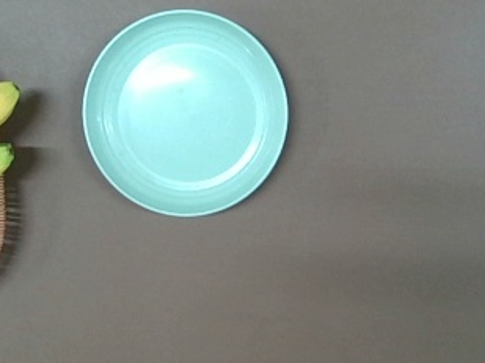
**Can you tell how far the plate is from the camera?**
60.5 cm

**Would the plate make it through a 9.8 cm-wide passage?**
nope

